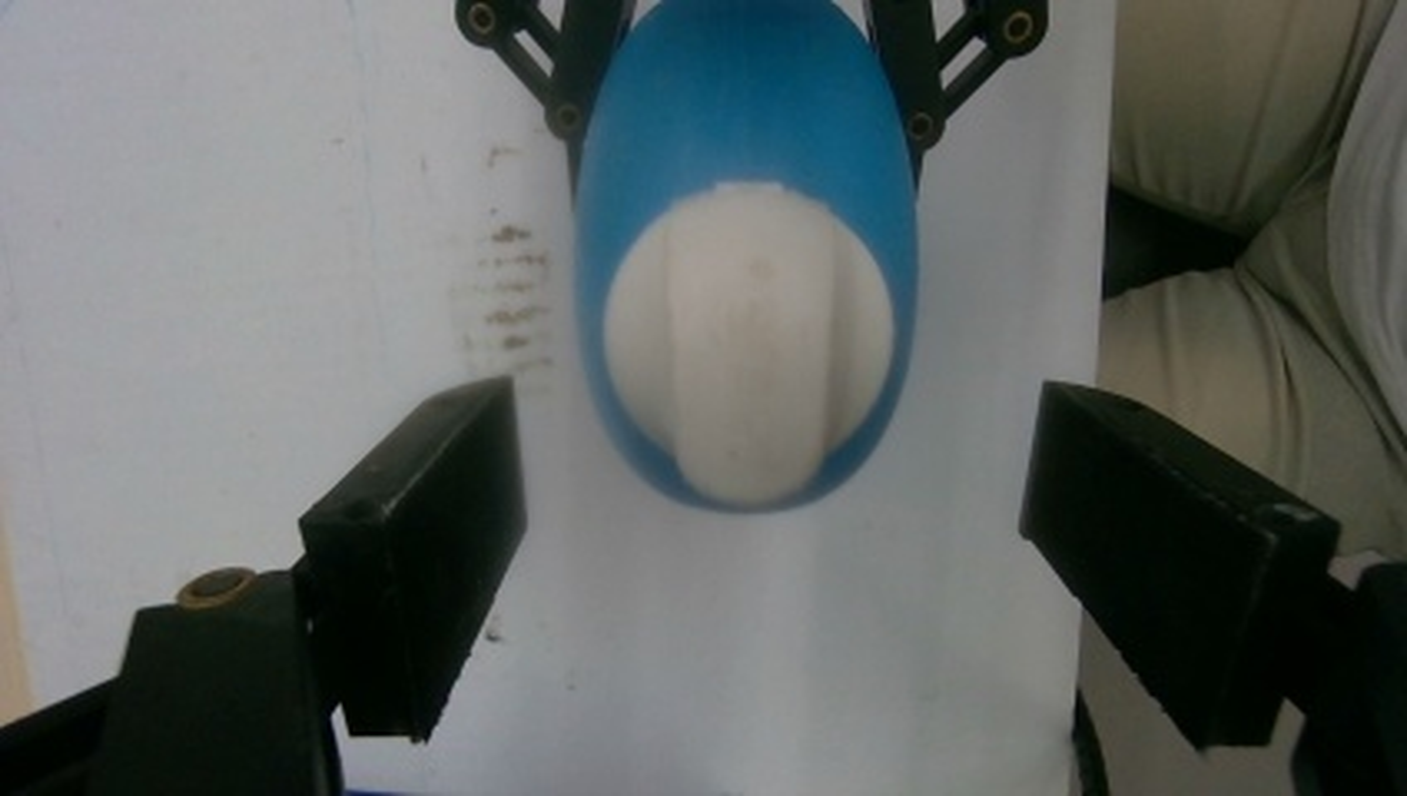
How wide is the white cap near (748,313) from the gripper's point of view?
Approx. 3.3 cm
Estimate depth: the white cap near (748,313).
Approx. 7.8 cm
